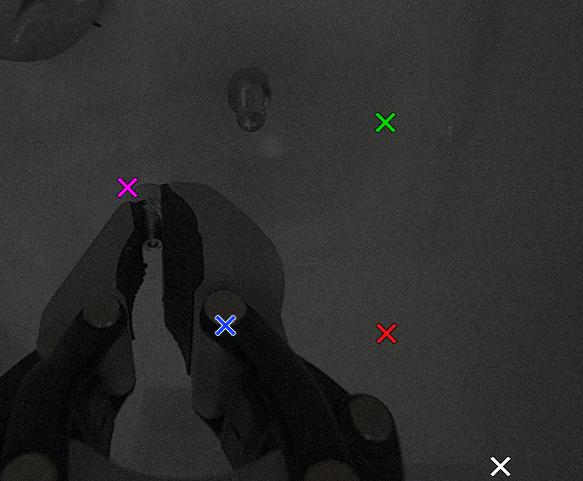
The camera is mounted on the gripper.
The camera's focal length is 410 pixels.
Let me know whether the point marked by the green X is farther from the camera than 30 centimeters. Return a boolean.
false

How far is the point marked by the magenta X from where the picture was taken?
approx. 14.1 centimeters

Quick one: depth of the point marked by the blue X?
approx. 8.3 centimeters

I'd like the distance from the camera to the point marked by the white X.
approx. 13.8 centimeters

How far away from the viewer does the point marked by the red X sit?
approx. 22.7 centimeters

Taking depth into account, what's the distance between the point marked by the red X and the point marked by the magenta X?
approx. 15.3 centimeters

